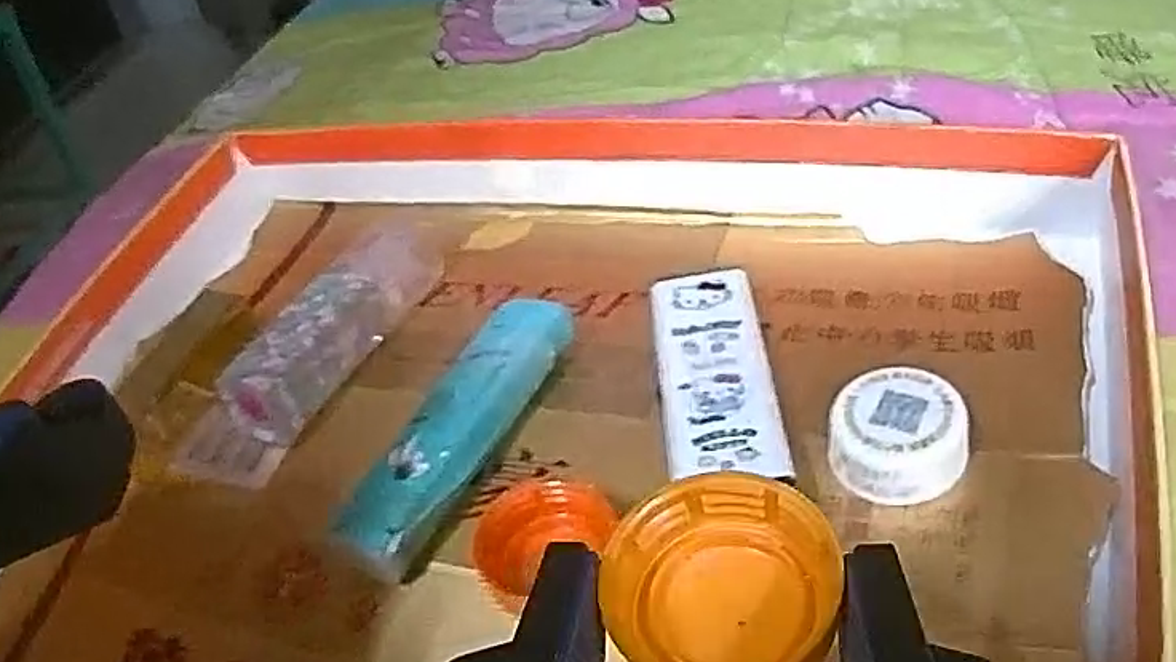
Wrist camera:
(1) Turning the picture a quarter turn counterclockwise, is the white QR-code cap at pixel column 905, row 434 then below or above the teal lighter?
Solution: above
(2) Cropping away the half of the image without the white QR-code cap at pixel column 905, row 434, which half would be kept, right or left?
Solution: right
